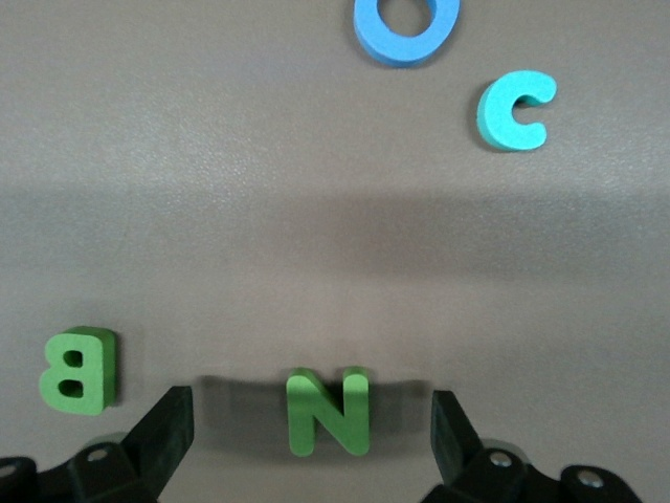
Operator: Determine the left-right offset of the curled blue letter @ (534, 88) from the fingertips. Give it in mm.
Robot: right: 73
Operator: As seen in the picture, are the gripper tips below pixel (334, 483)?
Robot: no
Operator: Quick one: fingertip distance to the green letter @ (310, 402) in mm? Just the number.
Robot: 20
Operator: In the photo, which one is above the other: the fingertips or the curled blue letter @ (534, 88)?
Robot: the curled blue letter @ (534, 88)
